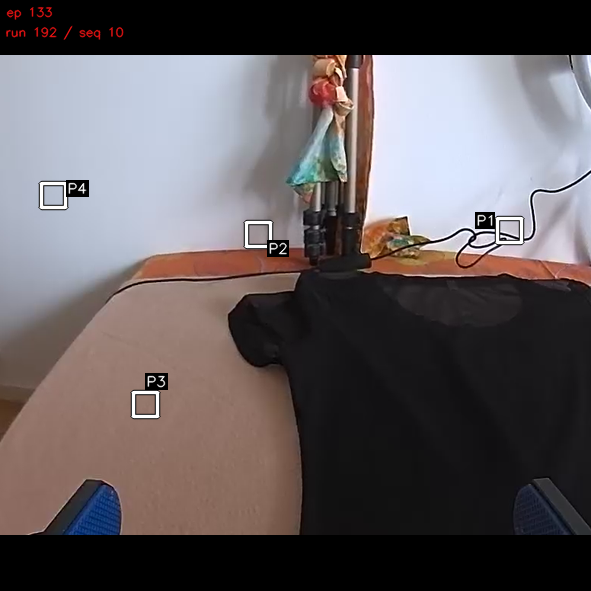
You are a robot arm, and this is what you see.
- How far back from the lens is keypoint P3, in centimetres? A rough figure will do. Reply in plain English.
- 40 centimetres or so.
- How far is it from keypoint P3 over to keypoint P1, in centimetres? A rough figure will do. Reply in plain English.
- Around 57 centimetres, point to point.
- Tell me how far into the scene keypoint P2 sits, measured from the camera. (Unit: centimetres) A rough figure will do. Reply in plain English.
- 71 centimetres or so.
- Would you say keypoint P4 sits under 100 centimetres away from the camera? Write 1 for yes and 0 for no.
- 1
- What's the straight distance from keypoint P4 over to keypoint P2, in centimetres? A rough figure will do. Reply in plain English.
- 36 centimetres or so.
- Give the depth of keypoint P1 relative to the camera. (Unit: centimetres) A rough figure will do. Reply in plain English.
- That's 66 centimetres.
